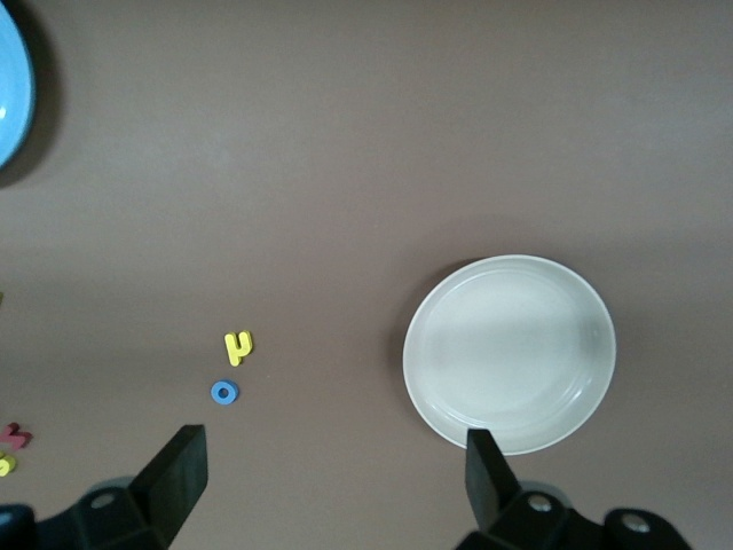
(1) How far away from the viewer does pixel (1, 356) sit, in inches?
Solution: 18.0 in.
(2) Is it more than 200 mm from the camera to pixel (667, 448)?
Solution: Yes.
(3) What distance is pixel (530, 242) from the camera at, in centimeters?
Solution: 42.0 cm.
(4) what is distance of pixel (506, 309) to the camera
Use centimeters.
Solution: 42.6 cm.
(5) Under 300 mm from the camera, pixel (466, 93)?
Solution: No.
